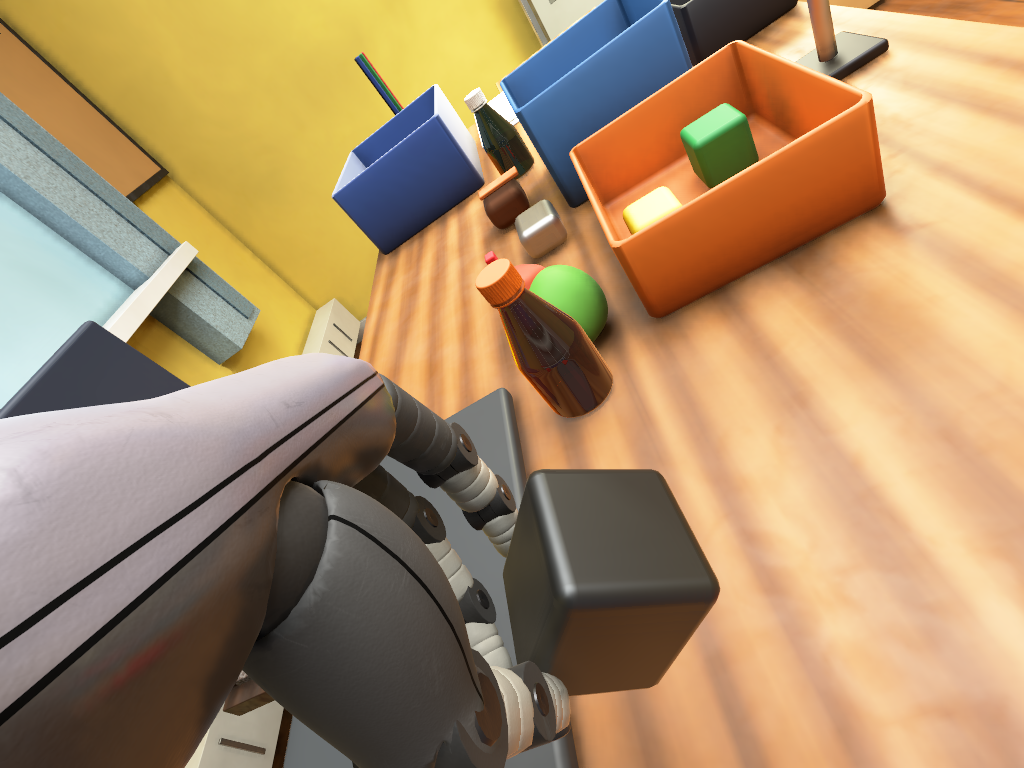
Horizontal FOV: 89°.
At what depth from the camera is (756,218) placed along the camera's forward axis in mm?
362

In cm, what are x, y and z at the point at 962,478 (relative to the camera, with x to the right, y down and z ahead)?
(20.7, 4.3, 23.7)

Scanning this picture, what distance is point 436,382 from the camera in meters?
0.549

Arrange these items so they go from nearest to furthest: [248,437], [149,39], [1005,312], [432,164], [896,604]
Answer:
[248,437] < [896,604] < [1005,312] < [432,164] < [149,39]

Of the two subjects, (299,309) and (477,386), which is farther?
(299,309)

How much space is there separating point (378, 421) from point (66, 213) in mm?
1922

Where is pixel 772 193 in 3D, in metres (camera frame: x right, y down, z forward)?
(0.177, -0.129, 0.350)

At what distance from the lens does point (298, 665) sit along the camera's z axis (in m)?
0.069

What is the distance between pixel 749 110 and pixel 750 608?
18.90 inches

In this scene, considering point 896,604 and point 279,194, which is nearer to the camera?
point 896,604

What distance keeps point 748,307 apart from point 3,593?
0.400 metres

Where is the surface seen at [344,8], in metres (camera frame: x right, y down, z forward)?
(-0.602, -1.350, 1.858)

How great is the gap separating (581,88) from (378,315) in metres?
0.405

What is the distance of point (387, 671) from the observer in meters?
0.074

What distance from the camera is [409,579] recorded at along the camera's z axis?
7.8 centimetres

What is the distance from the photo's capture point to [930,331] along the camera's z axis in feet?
0.945

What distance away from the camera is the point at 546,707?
12.0 cm

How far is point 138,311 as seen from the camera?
1.451 metres

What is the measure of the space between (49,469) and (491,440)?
0.365m

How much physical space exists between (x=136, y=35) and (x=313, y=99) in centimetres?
60.1

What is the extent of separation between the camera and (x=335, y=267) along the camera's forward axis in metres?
2.474

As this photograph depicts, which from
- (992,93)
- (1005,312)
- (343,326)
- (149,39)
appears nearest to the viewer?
(1005,312)

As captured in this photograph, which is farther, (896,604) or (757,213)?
(757,213)
